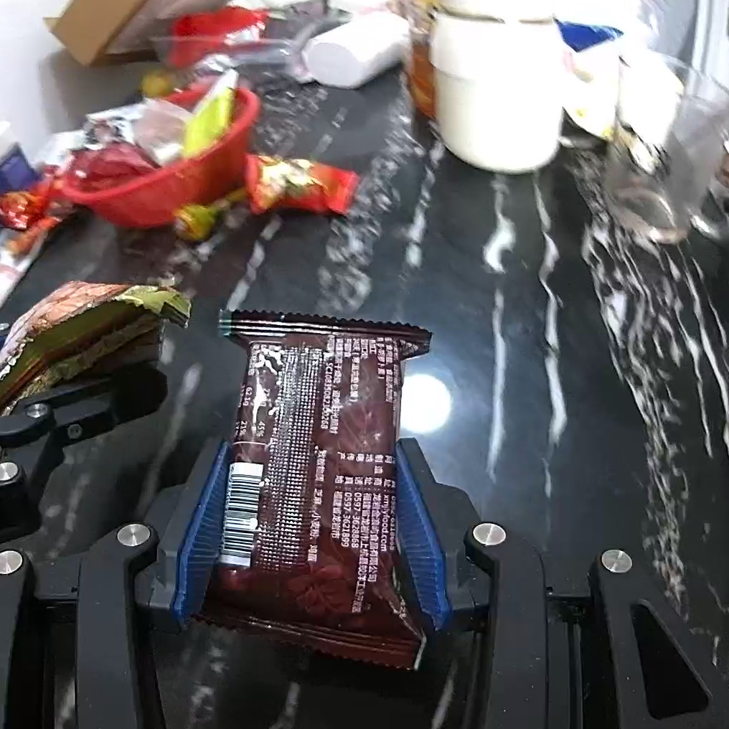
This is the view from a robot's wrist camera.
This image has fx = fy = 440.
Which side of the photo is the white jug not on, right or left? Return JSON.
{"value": "left"}
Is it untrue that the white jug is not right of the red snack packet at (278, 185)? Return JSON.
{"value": "yes"}
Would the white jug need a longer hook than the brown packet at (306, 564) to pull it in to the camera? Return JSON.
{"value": "yes"}
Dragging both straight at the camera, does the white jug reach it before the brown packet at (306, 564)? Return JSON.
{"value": "no"}
